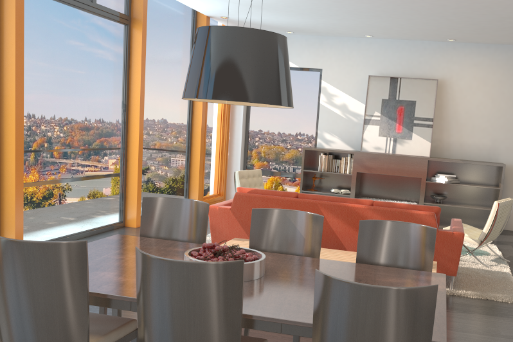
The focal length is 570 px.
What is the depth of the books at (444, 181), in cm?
964.1
